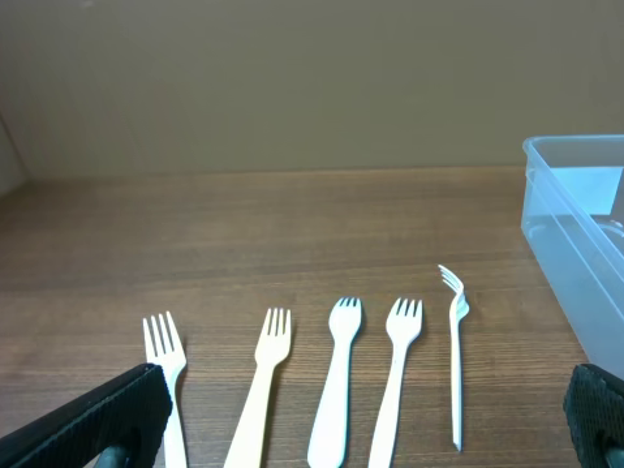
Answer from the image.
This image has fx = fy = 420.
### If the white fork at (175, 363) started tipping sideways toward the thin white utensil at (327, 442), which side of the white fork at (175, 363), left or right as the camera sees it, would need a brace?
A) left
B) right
B) right

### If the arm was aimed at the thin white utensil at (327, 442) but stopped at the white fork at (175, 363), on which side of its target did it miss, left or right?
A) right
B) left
B) left

